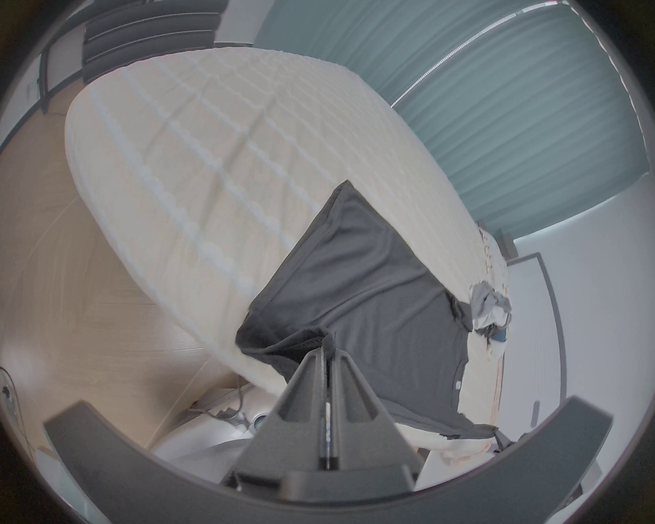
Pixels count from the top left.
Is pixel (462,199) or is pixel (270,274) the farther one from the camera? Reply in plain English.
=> Looking at pixel (462,199) and pixel (270,274), the one further back is pixel (462,199).
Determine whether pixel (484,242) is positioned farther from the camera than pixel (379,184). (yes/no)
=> Yes.
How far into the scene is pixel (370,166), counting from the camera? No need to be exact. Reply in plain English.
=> Seen from the camera, pixel (370,166) lies at a depth of 16 in.
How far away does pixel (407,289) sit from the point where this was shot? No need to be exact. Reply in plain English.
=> Along the camera's viewing axis, pixel (407,289) is 13 in out.
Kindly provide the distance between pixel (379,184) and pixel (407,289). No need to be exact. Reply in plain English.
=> The Euclidean distance from pixel (379,184) to pixel (407,289) measures 10 in.
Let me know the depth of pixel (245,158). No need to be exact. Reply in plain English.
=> From the viewpoint of this photo, pixel (245,158) is 9 in away.
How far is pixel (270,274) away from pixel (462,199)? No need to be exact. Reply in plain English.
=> The 3D distance between pixel (270,274) and pixel (462,199) comes to 75 in.
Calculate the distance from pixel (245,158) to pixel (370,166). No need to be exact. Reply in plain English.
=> The 3D distance between pixel (245,158) and pixel (370,166) comes to 12 in.
